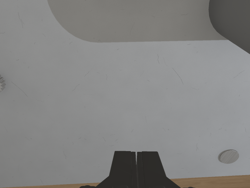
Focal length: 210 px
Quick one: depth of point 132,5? Around 18.7 cm.
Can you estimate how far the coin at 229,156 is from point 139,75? Around 16.3 cm.
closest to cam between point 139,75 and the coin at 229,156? Point 139,75.
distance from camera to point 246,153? Around 27.1 cm.
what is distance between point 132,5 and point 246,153 Around 23.0 cm.
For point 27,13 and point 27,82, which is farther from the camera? Point 27,82.
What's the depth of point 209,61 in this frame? Around 21.1 cm.
